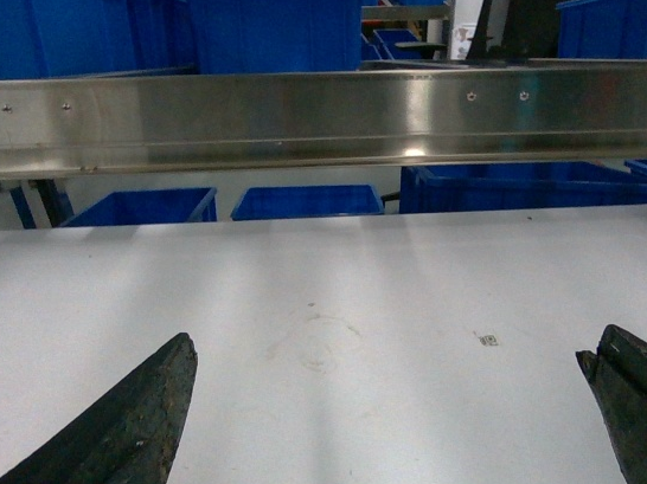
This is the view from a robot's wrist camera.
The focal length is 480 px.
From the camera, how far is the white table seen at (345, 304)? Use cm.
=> about 44.8 cm
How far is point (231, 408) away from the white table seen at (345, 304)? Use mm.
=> about 145 mm
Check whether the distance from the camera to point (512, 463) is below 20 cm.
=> no
